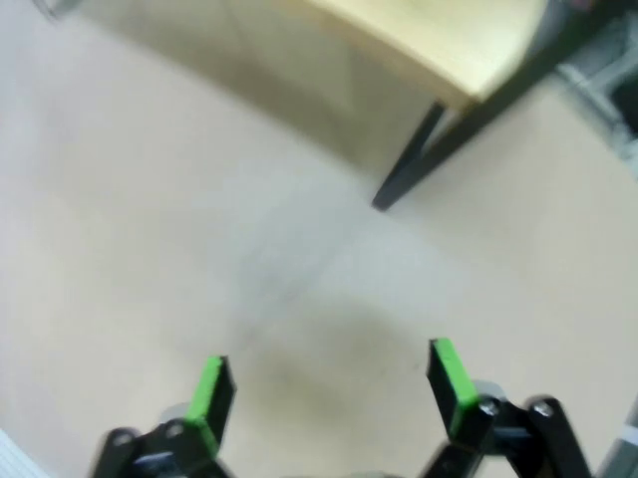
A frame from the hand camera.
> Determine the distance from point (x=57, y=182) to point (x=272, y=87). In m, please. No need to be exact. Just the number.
0.21
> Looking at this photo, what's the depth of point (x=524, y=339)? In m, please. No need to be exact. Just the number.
0.26
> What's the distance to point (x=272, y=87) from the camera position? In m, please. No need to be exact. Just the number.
0.27
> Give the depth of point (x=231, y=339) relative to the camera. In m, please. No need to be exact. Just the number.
0.25
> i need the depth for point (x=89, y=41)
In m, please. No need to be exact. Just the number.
0.27
